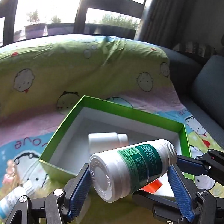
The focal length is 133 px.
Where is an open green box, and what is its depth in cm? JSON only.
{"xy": [110, 108], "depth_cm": 32.7}
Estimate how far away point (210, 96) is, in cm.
62.6
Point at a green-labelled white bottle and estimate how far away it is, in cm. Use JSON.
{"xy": [132, 169], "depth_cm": 9.7}
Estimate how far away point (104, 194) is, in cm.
9.9
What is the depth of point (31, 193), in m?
0.149
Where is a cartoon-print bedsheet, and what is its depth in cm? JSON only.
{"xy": [67, 70], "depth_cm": 35.5}
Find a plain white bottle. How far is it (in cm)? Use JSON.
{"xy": [107, 140], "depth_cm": 27.6}
